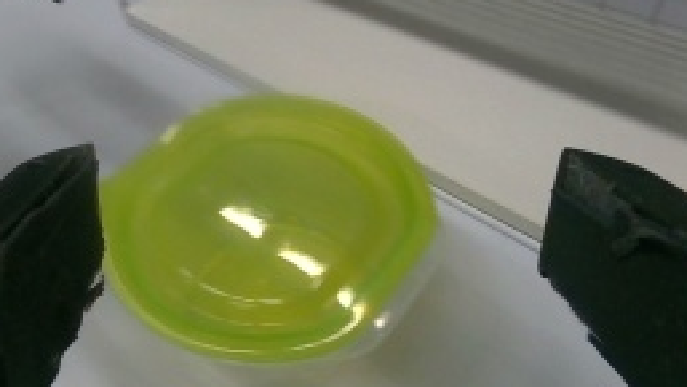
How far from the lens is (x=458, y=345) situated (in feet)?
0.729

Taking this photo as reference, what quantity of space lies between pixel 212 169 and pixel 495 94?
15.2 cm

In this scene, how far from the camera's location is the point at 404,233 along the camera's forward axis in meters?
0.179

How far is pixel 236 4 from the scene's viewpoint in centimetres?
35.1

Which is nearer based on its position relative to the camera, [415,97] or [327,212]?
[327,212]

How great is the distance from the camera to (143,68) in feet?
1.102

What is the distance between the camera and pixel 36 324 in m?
0.070

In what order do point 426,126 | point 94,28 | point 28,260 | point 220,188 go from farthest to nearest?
point 94,28
point 426,126
point 220,188
point 28,260

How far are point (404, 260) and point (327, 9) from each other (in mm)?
216

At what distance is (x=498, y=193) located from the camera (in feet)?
0.822

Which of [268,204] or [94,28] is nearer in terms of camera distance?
[268,204]

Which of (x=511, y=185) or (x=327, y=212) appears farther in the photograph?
(x=511, y=185)

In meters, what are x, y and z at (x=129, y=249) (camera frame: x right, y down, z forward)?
(-0.067, 0.018, 0.177)

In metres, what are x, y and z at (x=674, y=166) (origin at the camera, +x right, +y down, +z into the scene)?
(0.134, -0.012, 0.257)

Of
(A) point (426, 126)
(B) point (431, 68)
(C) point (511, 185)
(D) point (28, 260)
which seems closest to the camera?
(D) point (28, 260)

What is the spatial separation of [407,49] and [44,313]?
270 mm

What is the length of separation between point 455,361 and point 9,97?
0.933 ft

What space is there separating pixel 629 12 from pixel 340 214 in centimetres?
23.1

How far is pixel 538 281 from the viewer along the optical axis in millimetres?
239

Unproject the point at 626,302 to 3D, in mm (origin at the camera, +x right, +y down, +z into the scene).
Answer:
(37, 14, 83)

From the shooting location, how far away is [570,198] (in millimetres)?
91

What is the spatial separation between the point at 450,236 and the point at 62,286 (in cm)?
19.5

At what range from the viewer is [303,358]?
15.3 centimetres
